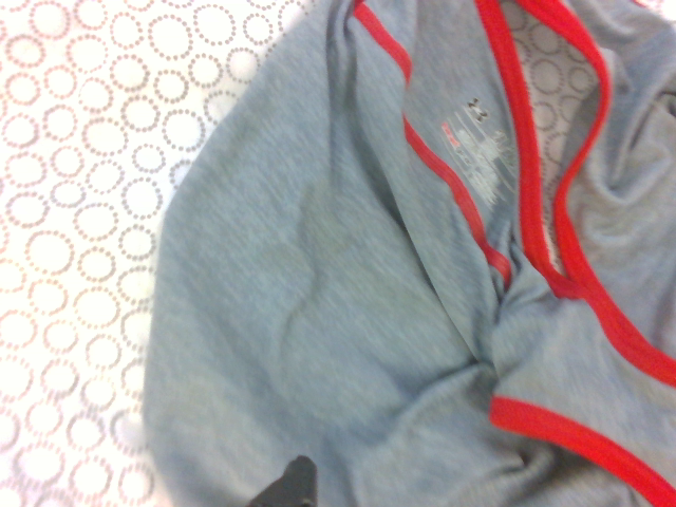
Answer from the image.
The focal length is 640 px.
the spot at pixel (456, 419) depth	27.4 cm
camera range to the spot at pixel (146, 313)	26.1 cm
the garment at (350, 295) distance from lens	27.8 cm
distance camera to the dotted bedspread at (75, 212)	25.9 cm
